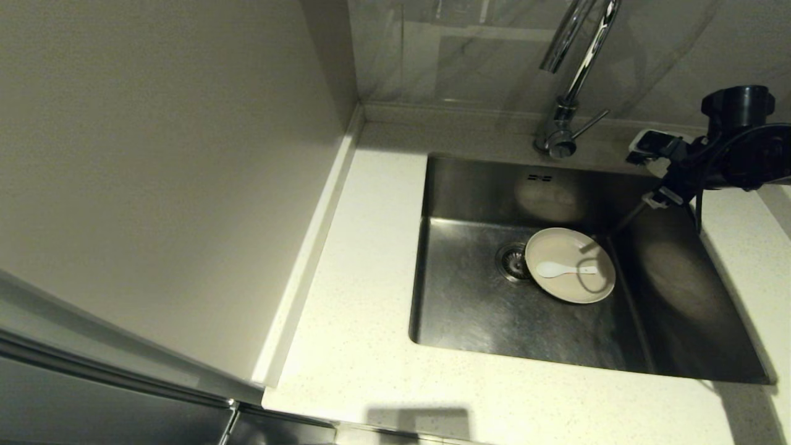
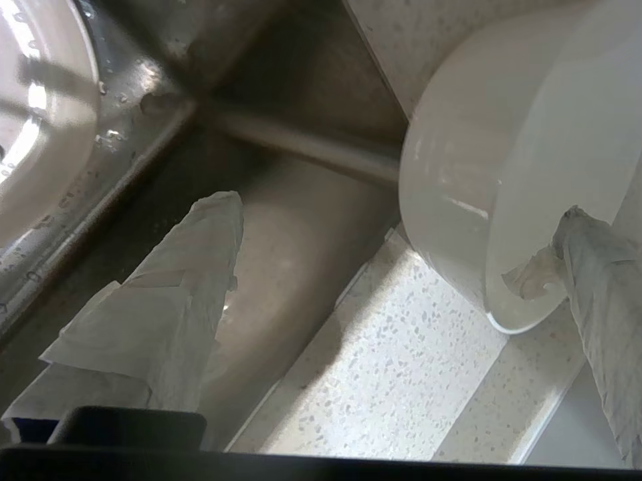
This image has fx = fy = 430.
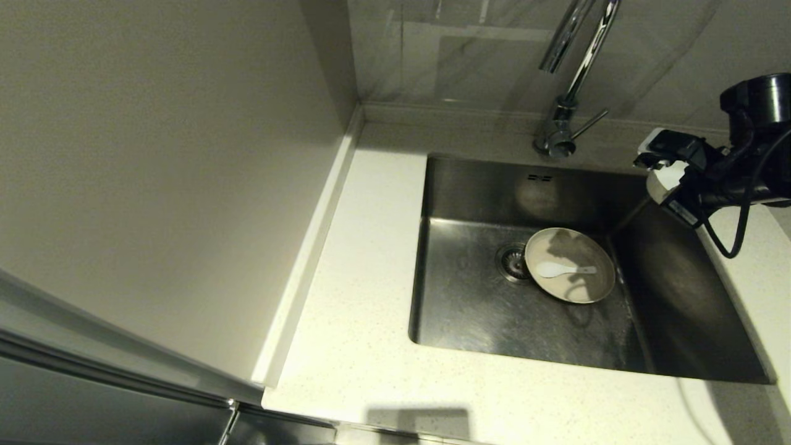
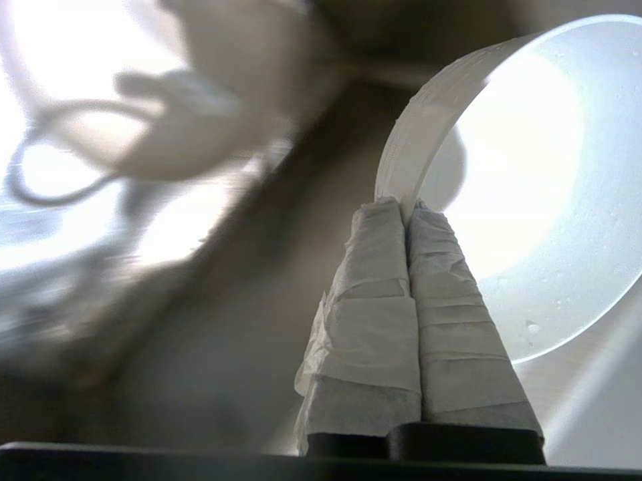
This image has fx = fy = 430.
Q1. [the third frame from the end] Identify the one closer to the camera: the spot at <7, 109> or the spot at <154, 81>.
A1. spot at <7, 109>

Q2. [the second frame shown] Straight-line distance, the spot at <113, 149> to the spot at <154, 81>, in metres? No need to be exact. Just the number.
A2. 0.05

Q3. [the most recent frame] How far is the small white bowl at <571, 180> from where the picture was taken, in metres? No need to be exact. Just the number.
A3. 0.20

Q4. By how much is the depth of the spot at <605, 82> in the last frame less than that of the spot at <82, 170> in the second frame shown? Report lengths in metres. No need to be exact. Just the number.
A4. 0.09

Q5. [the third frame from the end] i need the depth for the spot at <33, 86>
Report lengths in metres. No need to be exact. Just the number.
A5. 0.23

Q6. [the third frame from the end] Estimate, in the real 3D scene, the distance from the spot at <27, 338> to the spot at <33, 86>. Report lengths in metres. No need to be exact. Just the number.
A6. 0.14

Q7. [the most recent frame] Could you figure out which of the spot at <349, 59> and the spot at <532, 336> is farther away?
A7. spot at <349, 59>

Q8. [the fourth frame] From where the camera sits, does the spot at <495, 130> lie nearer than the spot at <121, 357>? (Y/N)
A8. Y

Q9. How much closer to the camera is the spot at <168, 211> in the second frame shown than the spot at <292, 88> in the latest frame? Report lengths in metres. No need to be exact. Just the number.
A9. 0.06

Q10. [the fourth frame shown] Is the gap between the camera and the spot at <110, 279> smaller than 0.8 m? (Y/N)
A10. Y

